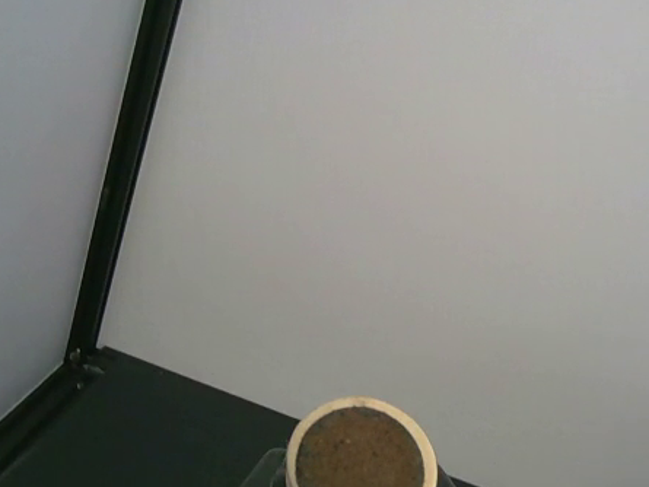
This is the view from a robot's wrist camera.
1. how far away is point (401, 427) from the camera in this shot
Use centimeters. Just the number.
6.4
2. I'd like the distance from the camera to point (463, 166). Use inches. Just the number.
26.5
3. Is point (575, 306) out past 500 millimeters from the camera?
Yes.
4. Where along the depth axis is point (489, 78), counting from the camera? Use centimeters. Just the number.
64.2
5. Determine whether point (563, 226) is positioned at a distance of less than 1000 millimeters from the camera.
Yes.
